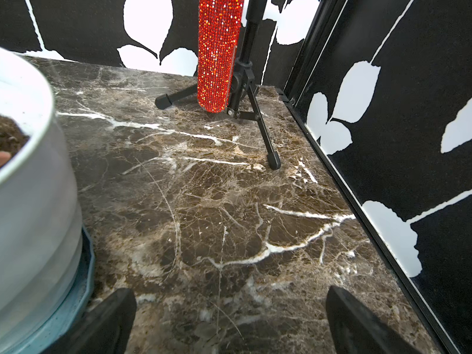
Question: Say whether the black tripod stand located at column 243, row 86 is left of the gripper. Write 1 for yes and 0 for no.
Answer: 0

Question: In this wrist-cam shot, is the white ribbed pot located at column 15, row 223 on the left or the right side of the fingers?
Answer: left

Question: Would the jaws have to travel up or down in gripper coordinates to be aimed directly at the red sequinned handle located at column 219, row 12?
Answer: up

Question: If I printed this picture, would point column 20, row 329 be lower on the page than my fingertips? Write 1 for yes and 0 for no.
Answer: 1

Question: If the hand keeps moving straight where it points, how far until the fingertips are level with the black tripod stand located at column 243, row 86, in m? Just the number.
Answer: 0.218

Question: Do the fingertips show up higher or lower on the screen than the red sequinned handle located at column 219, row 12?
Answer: lower

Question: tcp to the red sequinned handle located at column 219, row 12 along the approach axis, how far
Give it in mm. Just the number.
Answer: 142

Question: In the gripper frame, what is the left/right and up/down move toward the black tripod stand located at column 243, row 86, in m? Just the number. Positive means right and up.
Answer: 0.018, 0.076

